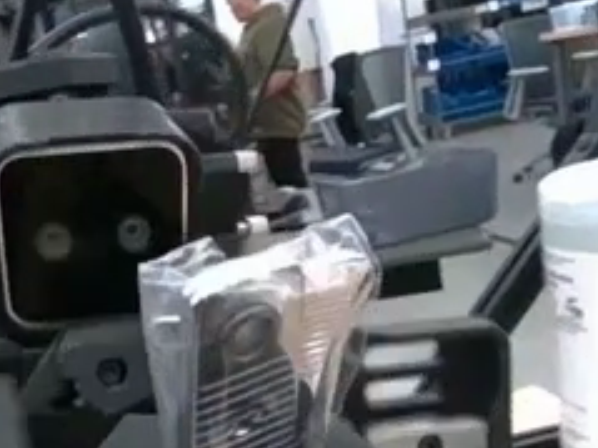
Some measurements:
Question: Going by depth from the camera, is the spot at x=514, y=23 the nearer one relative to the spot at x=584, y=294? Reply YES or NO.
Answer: NO

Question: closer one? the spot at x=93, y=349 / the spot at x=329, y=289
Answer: spot at x=329, y=289

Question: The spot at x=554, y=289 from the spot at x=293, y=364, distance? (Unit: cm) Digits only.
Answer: 38.5

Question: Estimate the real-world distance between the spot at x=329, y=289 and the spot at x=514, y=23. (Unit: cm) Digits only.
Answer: 608.3

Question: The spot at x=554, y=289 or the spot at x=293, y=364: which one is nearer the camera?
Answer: spot at x=293, y=364

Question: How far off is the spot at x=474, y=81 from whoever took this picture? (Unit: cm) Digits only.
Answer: 583.2

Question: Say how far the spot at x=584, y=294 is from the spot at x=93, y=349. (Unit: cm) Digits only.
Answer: 30.1

